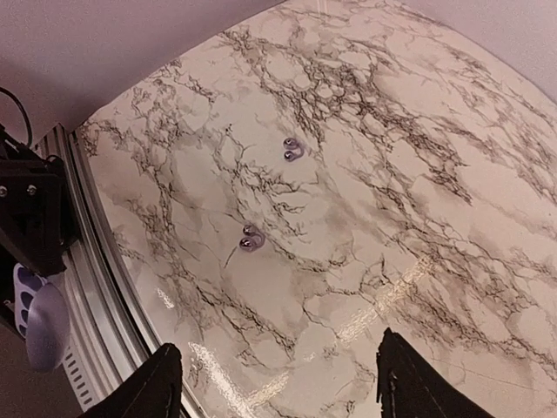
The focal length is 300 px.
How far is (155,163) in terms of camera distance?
0.414 meters

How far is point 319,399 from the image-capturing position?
0.827 feet

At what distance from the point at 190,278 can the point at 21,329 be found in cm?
20.9

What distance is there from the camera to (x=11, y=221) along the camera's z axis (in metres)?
0.123

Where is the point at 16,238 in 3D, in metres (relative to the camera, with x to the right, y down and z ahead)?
(-0.136, 0.017, 0.120)

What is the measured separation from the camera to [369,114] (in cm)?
38.6

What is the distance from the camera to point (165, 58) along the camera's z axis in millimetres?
550

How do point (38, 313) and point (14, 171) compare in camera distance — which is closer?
point (38, 313)

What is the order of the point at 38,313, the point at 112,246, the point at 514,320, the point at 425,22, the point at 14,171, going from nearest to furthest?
the point at 38,313 → the point at 14,171 → the point at 514,320 → the point at 112,246 → the point at 425,22

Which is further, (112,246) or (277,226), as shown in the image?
(112,246)

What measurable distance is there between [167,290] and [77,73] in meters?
0.482

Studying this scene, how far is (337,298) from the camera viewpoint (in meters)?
0.294

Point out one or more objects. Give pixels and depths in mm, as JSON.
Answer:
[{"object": "marble table", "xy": [418, 174], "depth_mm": 336}]

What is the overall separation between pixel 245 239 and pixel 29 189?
232mm

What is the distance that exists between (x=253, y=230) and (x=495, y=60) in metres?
0.532

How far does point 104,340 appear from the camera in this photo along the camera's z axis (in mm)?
311

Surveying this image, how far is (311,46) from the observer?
0.472 meters

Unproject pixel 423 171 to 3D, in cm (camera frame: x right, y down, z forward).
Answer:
(18.7, -4.4, 33.7)
